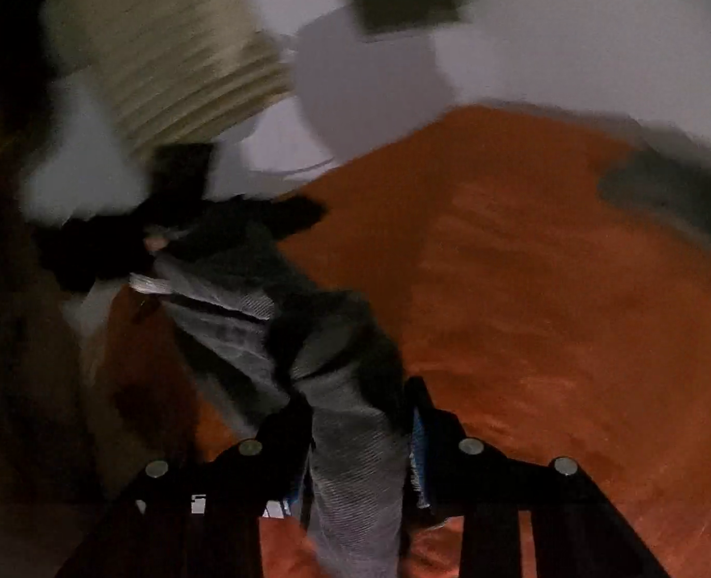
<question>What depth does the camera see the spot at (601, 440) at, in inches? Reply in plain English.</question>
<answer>Close to 9.9 in.</answer>
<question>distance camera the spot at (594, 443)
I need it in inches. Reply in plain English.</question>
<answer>It's roughly 10.0 in from the lens.</answer>
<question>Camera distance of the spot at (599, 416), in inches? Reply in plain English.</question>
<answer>It's 10.7 in away.</answer>
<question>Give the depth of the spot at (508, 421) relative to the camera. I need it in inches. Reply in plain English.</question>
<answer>12.5 in, roughly.</answer>
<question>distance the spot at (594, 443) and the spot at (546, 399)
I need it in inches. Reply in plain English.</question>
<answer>I get 3.4 in.</answer>
